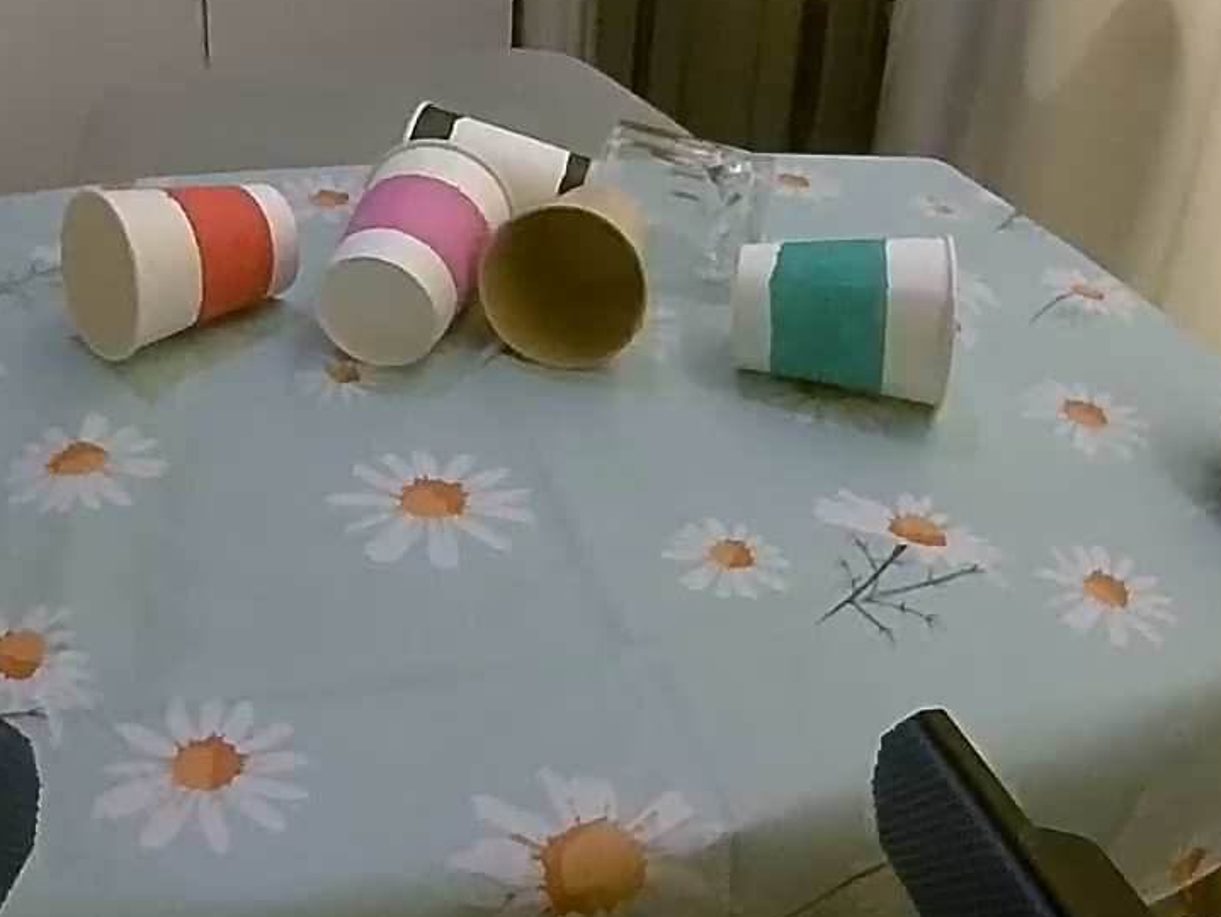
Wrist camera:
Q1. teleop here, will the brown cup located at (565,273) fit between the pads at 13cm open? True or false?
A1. true

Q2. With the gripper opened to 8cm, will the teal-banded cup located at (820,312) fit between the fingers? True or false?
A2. true

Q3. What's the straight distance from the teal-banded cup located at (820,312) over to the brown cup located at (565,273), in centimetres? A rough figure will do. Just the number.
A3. 11

